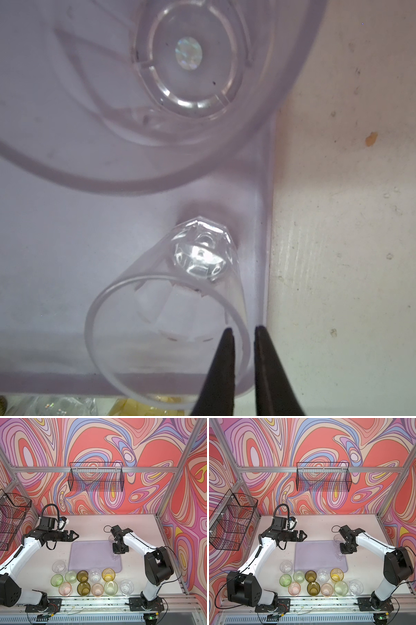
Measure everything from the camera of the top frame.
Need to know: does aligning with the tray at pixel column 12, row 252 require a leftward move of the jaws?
Yes.
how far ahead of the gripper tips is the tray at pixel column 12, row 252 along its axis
6.9 centimeters.
